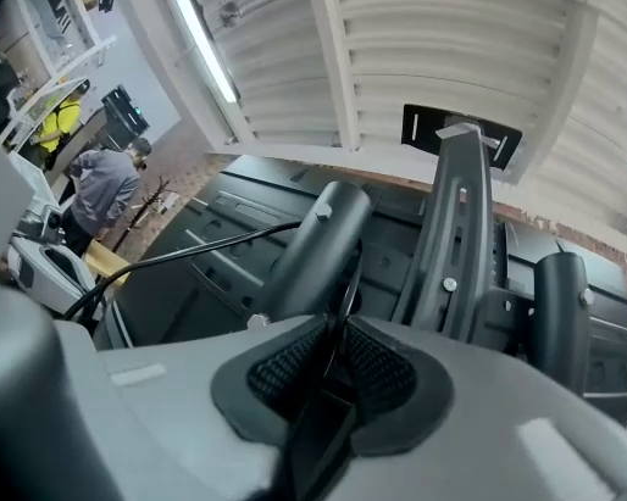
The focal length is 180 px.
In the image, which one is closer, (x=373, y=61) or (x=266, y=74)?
(x=373, y=61)

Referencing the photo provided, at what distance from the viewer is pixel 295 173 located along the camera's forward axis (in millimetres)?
407

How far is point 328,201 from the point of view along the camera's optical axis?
0.139 meters

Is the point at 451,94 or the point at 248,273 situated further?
the point at 451,94

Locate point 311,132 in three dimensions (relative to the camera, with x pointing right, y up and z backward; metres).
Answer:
(-0.049, 1.255, -1.729)

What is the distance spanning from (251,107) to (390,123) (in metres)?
1.673

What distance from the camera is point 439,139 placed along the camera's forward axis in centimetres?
28.2

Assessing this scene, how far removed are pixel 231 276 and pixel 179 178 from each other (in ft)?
9.991

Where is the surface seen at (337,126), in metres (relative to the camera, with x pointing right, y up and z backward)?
(0.199, 1.176, -1.494)

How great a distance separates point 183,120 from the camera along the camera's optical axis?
206.1cm

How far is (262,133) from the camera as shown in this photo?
84.20 inches

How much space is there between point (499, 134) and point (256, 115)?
246.3cm

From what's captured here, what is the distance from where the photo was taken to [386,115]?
1152 mm

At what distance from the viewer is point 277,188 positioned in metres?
0.382

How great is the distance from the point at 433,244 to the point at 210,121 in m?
3.032

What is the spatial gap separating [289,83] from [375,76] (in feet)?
2.728

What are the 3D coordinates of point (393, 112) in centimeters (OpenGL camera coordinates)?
(59.6, 106.2, -109.4)

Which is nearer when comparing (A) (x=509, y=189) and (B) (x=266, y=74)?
(A) (x=509, y=189)

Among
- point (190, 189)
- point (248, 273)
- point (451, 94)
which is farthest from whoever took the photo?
point (190, 189)

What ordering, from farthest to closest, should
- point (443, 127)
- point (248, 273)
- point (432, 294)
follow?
point (443, 127), point (248, 273), point (432, 294)

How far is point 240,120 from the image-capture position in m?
2.007

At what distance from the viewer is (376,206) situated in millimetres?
295

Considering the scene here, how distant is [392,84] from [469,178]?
4.493ft
